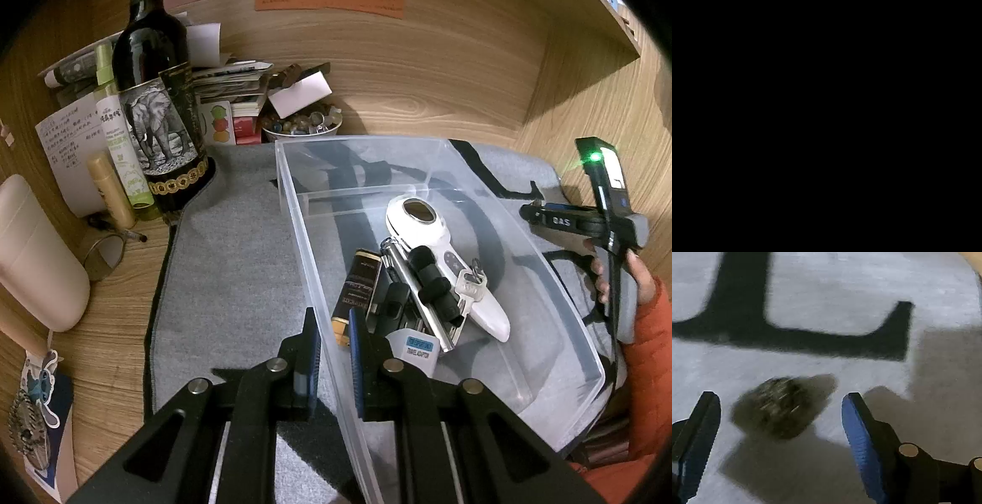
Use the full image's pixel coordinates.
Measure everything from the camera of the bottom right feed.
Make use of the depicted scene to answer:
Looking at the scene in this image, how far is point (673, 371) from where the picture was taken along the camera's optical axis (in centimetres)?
13.1

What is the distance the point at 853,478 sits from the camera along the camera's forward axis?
0.420ft

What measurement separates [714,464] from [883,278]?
0.560ft

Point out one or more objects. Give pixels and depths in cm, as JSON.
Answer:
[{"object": "mat", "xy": [829, 263], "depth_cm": 18.8}]

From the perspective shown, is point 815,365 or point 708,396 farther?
point 815,365

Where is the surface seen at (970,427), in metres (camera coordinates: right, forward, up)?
(0.094, 0.152, -0.035)

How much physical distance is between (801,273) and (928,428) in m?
0.137

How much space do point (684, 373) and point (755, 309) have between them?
0.061m

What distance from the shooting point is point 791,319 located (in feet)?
0.536

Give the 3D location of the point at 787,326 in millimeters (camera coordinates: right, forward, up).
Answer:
(-24, 161, 32)

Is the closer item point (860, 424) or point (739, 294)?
point (860, 424)

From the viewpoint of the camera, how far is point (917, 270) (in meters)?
0.191

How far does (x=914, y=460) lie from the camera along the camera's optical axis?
0.260ft

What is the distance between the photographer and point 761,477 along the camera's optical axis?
0.391 ft

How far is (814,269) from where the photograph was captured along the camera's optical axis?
185mm

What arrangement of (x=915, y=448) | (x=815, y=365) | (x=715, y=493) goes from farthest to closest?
(x=815, y=365), (x=715, y=493), (x=915, y=448)

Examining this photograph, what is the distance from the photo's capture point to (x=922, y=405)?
0.505 feet

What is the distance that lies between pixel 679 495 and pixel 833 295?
15.6 cm
